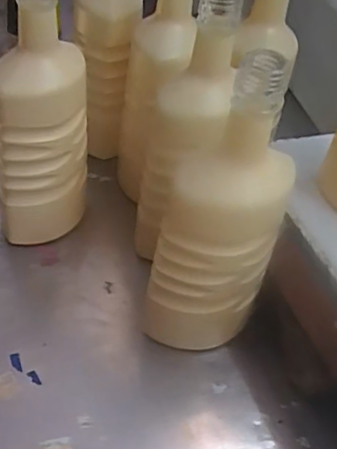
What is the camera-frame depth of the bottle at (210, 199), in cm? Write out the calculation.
Edges: (271, 50), (183, 349)
Physical span across the view: about 23.9 cm
Apparent span = sqrt((271 - 183)^2 + (349 - 50)^2) = 312 px
Focal length: about 560 px
Depth = focal length * physical span / apparent span = 560 * 23.9 / 312 = 42.9 cm
